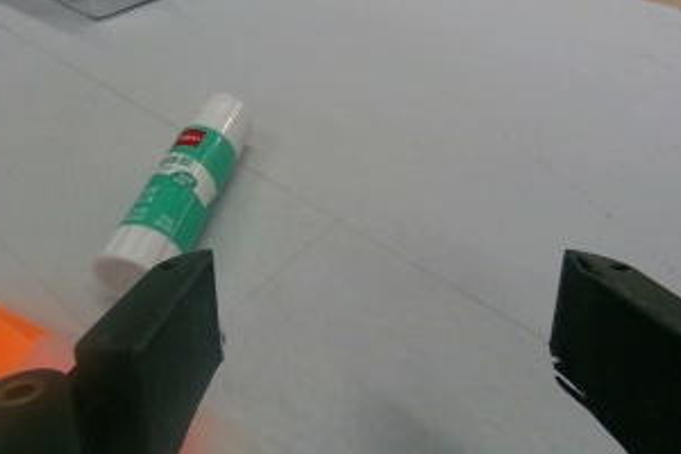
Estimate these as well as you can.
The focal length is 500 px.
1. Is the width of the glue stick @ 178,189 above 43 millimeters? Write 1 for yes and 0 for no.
0
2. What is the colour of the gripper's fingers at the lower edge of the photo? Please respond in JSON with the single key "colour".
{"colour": "black"}
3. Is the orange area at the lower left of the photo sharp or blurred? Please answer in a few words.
It is blurred.
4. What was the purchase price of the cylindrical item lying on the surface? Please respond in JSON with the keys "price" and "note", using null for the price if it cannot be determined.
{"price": null, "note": "The price cannot be determined from the photo."}
